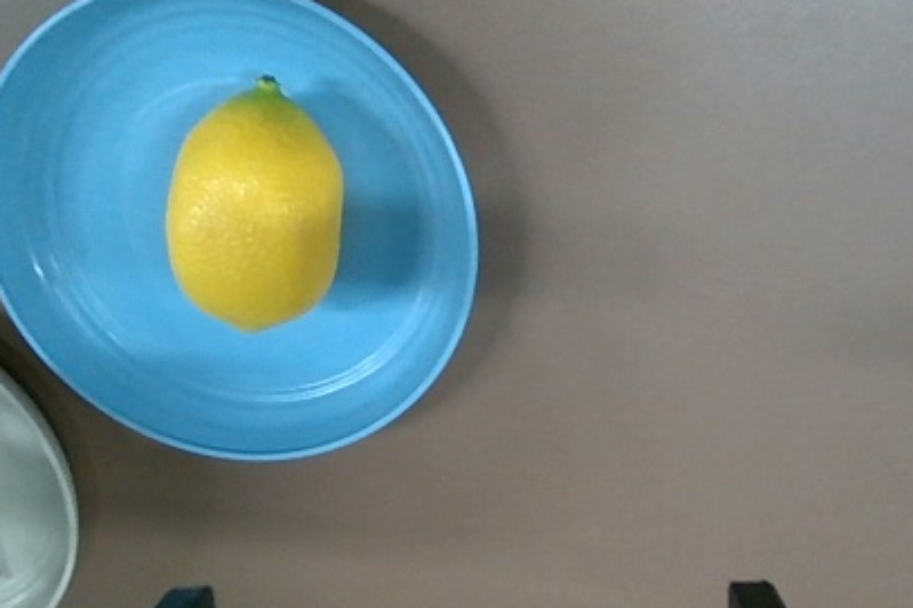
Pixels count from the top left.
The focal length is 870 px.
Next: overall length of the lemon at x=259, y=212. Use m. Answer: 0.087
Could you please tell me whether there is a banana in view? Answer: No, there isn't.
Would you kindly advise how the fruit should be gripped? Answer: Gently but firmly, around its sides.
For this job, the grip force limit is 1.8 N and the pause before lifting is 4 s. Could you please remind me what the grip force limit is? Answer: 1.8 N
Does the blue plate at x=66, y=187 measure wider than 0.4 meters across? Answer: No.
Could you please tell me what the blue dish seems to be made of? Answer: The blue dish seems to be made of smooth, glossy plastic.
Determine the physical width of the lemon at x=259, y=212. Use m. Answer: 0.059
